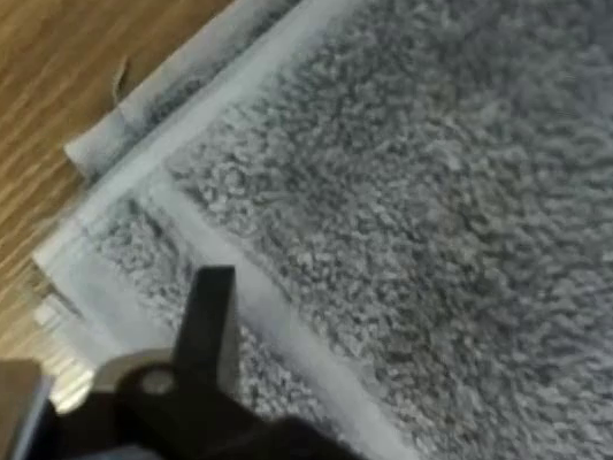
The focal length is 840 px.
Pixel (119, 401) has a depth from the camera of 11.5 cm.
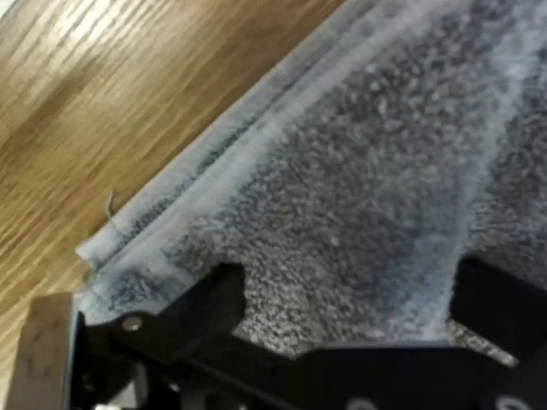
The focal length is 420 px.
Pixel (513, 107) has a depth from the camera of 12.3 cm.
